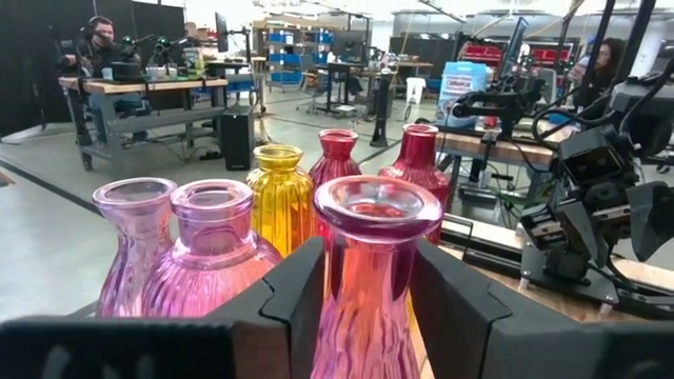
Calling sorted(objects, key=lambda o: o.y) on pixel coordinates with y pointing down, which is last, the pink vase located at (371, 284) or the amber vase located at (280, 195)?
the pink vase
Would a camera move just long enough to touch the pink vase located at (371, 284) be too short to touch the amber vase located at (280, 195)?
yes
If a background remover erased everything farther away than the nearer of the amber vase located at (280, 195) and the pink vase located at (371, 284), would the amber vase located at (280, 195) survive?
no
